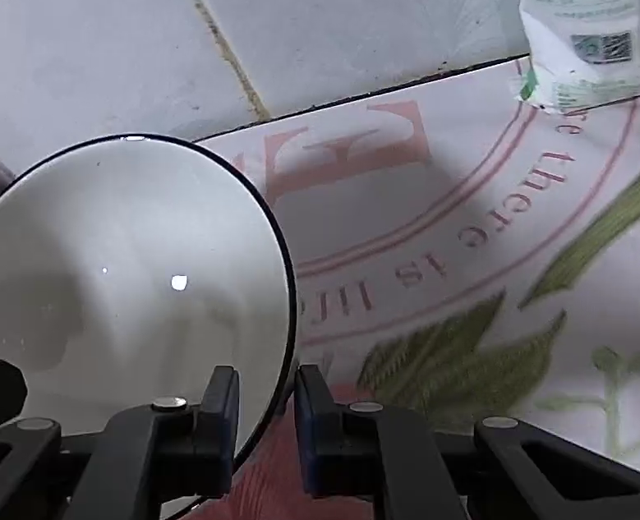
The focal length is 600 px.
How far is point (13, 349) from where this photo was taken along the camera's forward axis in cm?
17.1

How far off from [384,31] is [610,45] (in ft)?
0.332

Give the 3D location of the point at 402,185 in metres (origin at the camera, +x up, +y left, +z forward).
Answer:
(0.031, -0.035, 0.252)

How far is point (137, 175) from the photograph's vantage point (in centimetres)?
16.9

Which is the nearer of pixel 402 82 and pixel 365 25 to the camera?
pixel 365 25

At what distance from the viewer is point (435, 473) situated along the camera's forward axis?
0.077m

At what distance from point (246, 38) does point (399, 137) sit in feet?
0.264

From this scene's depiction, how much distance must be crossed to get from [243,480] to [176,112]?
17.7cm

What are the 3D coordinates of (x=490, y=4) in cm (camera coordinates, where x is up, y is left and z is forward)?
(11.1, -7.7, 24.6)

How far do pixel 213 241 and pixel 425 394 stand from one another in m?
0.094

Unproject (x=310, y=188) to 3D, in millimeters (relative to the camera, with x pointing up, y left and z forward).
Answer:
(31, 4, 265)

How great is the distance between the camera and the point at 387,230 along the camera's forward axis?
24.4 cm

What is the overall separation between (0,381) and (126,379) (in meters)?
0.043

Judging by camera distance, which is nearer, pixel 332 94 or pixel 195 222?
pixel 195 222

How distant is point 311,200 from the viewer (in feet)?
0.858

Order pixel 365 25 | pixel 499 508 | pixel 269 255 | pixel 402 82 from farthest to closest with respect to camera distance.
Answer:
pixel 402 82
pixel 365 25
pixel 269 255
pixel 499 508

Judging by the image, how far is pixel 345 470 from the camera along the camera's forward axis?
95mm

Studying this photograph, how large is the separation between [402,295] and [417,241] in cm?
2.3

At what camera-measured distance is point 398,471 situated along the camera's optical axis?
0.255ft

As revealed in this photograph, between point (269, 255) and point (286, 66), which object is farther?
point (286, 66)

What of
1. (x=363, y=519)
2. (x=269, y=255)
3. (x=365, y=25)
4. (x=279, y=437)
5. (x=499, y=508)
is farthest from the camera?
(x=365, y=25)

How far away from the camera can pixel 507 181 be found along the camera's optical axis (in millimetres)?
237

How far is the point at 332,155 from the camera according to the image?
270 millimetres
